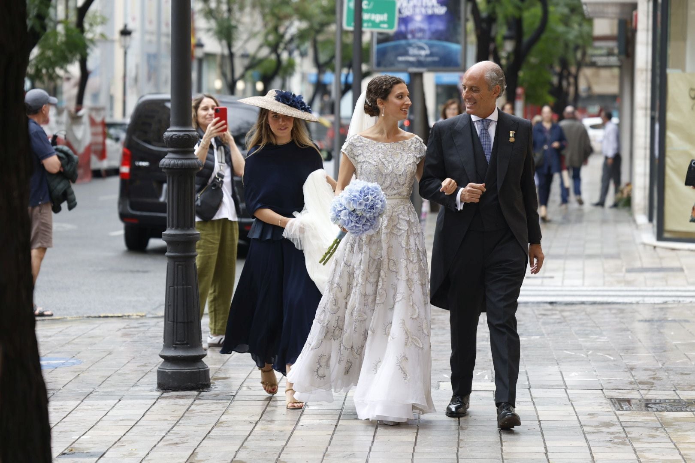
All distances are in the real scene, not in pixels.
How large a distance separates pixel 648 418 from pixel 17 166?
381cm

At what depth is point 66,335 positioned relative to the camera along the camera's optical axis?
9000 mm

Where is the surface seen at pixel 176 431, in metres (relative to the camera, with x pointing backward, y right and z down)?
(-5.86, -0.88, 1.02)

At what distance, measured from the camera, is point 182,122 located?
6.98 meters

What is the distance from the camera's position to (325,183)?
6.65 metres

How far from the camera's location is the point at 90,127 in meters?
33.2

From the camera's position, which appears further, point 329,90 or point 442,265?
point 329,90

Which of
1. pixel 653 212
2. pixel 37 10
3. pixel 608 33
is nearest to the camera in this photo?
pixel 653 212

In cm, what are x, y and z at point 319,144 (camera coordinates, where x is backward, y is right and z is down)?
(-3284, -79, -250)

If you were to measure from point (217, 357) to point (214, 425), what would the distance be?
6.83 feet

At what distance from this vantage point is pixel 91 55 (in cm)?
4306

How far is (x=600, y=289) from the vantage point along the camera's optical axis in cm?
1139

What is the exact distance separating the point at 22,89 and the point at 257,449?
2.47 m

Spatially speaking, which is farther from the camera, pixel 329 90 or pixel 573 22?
pixel 329 90

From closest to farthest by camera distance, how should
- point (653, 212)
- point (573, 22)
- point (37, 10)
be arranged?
point (653, 212) → point (37, 10) → point (573, 22)

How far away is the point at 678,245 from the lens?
1455 centimetres

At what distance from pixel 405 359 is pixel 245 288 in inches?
50.2

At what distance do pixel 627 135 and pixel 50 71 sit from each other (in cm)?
1540

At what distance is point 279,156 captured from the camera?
22.0ft

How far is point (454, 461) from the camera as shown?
524 centimetres

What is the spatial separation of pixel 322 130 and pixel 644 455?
4152 centimetres

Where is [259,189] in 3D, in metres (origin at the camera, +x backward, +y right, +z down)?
(-6.70, -0.51, -0.25)
